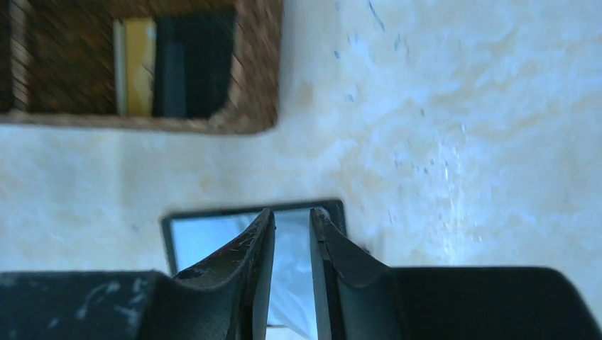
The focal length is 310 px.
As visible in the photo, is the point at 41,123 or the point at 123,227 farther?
the point at 123,227

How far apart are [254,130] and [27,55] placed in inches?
6.06

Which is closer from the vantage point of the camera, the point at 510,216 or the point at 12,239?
the point at 510,216

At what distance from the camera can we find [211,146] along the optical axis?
258 mm

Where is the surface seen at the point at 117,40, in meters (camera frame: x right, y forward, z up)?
(-0.154, 0.254, 0.110)

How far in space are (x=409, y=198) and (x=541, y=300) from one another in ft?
0.677

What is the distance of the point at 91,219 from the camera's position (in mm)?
290

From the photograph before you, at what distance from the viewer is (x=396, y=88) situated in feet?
0.739

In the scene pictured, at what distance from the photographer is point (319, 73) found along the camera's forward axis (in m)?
0.235

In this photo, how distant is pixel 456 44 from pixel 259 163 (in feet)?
0.558

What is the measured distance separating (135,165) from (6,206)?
160mm

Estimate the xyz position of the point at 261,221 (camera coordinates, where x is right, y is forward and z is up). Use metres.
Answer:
(-0.016, 0.122, -0.020)

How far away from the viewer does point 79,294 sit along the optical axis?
0.103 feet

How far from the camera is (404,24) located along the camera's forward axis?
0.722 feet

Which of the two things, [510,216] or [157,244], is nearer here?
[510,216]

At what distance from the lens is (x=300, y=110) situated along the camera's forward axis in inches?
9.47

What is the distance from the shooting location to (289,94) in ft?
0.791
